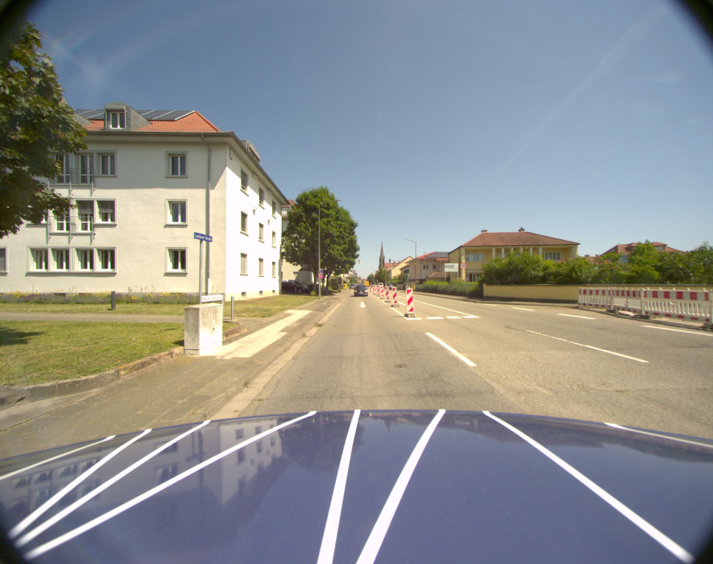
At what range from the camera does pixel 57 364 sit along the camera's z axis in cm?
418

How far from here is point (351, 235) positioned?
29985 mm

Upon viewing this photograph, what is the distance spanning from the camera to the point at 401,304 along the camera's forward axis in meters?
17.5

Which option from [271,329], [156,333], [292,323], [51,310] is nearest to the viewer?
[156,333]

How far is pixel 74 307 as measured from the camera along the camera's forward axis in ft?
42.9

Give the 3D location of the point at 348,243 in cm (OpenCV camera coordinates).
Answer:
(-108, -463, 2841)

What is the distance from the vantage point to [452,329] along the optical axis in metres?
8.54

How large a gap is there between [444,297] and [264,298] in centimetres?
1637

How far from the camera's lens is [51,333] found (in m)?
7.14

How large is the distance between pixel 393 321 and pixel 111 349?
8526 mm

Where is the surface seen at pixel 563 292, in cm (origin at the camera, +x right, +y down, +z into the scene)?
(1253, 47, 1528)

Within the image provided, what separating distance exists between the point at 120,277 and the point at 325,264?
59.4 ft

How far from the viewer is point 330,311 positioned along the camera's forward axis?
592 inches

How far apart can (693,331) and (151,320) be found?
18.2 meters

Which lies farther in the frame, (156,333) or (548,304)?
(548,304)

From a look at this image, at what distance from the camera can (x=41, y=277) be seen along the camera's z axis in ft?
51.2

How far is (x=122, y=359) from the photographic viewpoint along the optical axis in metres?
4.55

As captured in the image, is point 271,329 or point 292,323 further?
point 292,323

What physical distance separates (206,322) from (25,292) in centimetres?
2035

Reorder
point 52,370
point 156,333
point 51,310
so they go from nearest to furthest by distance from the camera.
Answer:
point 52,370
point 156,333
point 51,310

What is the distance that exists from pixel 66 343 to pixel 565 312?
17511 millimetres

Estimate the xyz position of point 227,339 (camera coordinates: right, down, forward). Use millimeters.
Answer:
(-3471, 1441, 6670)

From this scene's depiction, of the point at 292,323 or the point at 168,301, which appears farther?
the point at 168,301
